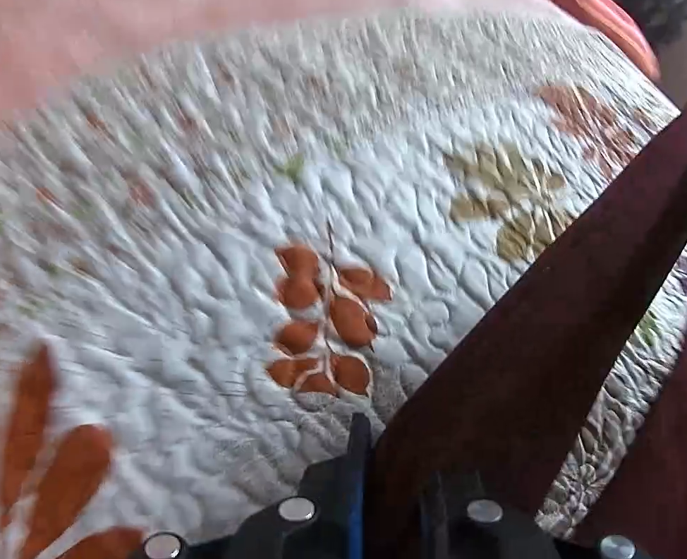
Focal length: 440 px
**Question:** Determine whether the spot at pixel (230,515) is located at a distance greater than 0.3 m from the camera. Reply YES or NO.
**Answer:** NO

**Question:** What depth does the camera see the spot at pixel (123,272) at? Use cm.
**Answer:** 20

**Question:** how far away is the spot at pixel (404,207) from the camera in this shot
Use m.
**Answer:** 0.27

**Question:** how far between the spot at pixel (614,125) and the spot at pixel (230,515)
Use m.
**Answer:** 0.59

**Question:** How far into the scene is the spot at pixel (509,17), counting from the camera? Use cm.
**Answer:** 57

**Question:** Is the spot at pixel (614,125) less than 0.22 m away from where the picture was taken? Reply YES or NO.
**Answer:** NO

